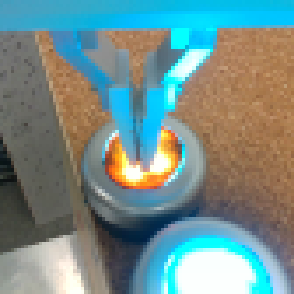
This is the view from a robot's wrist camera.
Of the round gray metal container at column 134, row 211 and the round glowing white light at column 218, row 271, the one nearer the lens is the round glowing white light.
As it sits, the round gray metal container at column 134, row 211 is 1.6 inches tall.
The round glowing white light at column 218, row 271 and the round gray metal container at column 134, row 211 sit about 2.0 inches from each other.
